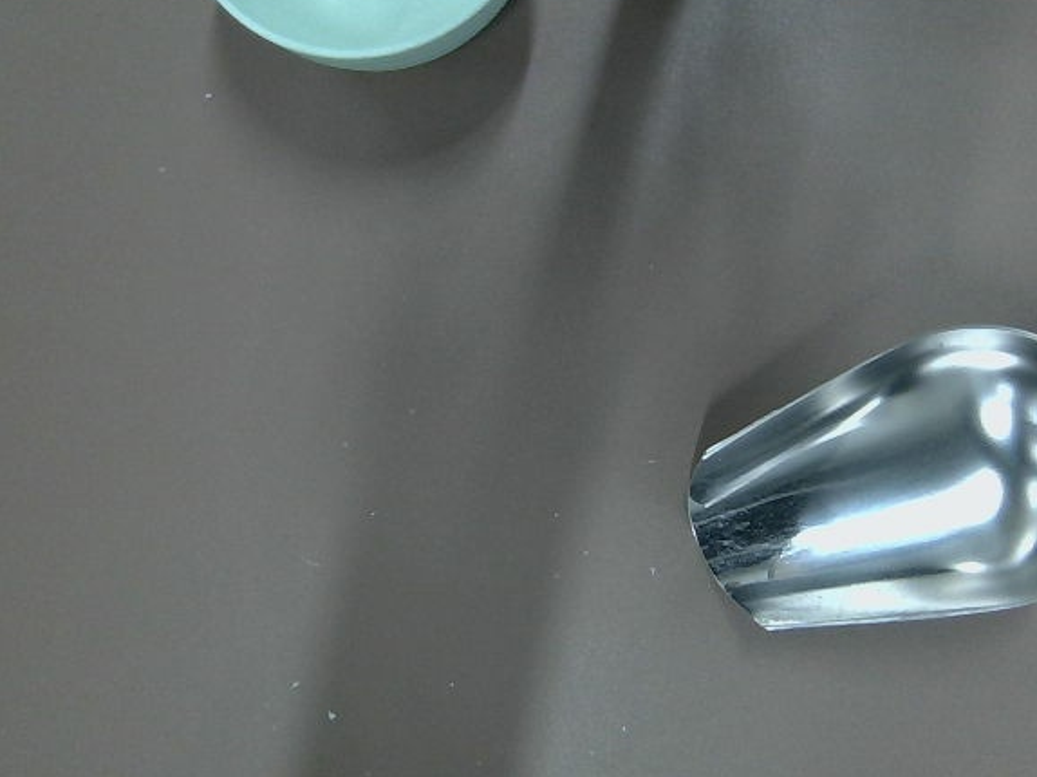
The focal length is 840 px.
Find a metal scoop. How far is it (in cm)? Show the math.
Position in the image: (942, 481)
Edges: (892, 352), (925, 617)
Span in pixels = √((925 − 892)² + (617 − 352)²) = 267 px
Actual span ≈ 9.8 cm
Depth = focal length × actual span ÷ span in pixels = 840 × 9.8 ÷ 267 = 30.8 cm
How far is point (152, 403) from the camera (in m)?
0.35
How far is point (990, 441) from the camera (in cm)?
30.0
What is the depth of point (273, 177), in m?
0.35
